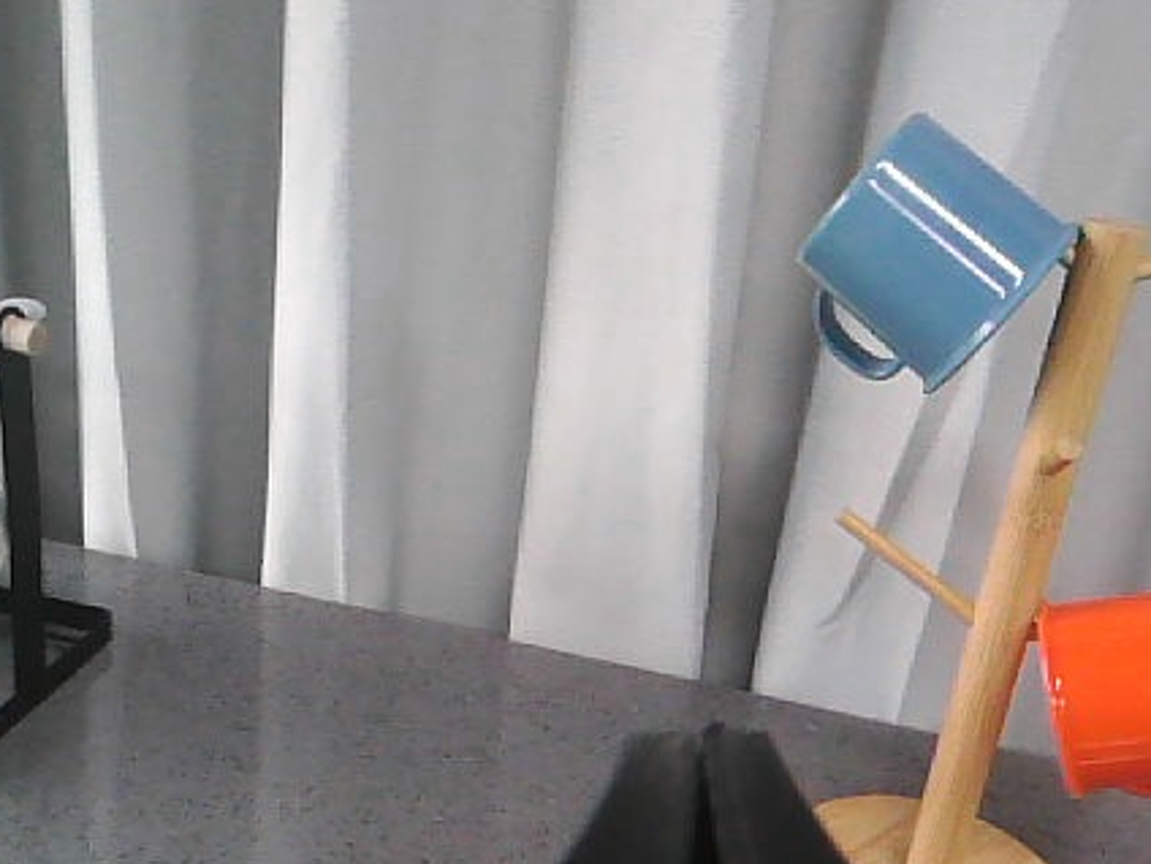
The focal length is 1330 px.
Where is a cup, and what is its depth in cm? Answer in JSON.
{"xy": [929, 245], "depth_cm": 43.0}
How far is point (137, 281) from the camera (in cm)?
66.2
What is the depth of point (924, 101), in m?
0.567
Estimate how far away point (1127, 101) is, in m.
0.565
